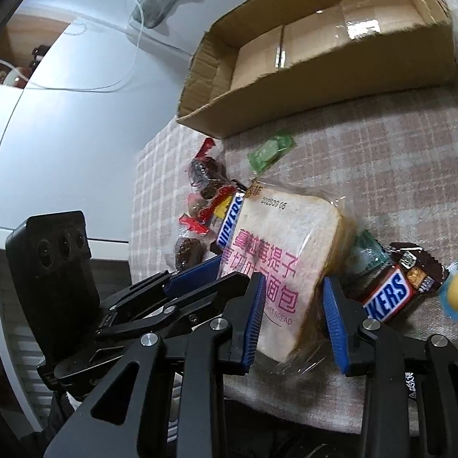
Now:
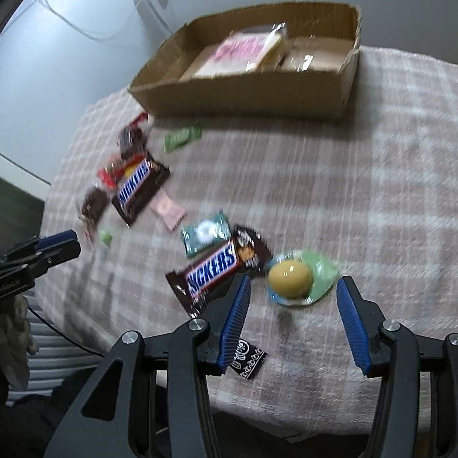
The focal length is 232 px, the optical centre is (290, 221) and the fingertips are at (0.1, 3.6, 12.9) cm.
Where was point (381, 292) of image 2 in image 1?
out of view
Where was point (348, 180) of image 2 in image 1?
out of view
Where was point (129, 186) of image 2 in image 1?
[226, 227]
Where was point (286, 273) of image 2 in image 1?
out of view
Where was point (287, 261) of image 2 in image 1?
out of view
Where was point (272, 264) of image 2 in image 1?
[448, 282]
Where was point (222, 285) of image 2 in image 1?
[392, 321]
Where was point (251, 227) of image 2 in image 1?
[410, 242]
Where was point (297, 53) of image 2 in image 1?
[355, 18]
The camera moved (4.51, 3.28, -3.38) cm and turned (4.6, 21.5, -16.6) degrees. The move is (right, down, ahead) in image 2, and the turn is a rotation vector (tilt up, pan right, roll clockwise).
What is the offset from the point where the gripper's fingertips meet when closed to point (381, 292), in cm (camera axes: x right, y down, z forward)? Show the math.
In image 1: out of view, so can't triangulate
Depth by eye ~ 15.1 cm
Right of the camera ~ 6.5 cm
Down from the camera ~ 5.0 cm
From the fingertips = (right, down, depth) - fingertips = (6.5, 5.0, 15.1) - (0.1, 3.6, 12.9) = (6.4, 1.4, 2.2) cm
Between the fingers? no
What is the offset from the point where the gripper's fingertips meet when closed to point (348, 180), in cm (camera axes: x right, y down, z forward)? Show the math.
In image 1: out of view, so can't triangulate
Depth by eye ~ 18.3 cm
Right of the camera ~ 4.7 cm
Down from the camera ~ -3.4 cm
From the fingertips = (right, down, depth) - fingertips = (4.7, -3.4, 18.3) - (0.1, 3.6, 12.9) = (4.6, -7.0, 5.4) cm
Between the fingers? no
